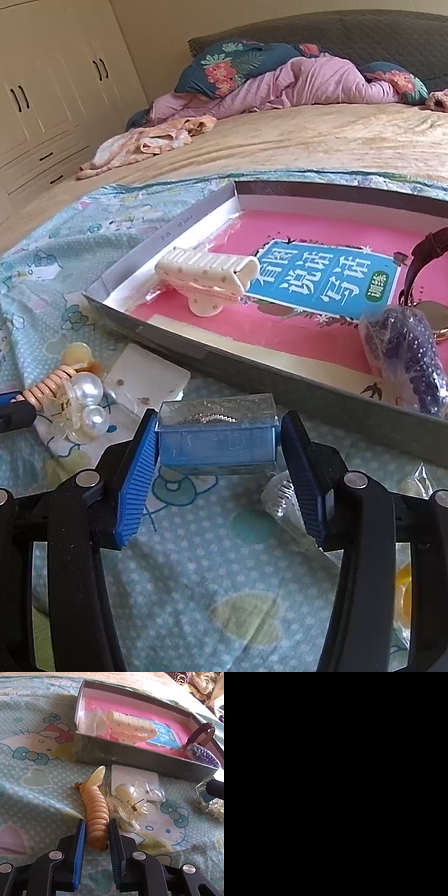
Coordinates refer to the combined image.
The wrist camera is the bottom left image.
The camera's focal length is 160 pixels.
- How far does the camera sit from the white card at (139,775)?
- 19.6cm.
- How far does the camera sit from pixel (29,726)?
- 21.1cm.
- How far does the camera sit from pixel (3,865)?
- 6.0cm.
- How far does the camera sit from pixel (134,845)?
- 9.1cm.
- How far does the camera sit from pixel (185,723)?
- 39.9cm.
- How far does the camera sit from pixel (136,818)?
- 15.5cm.
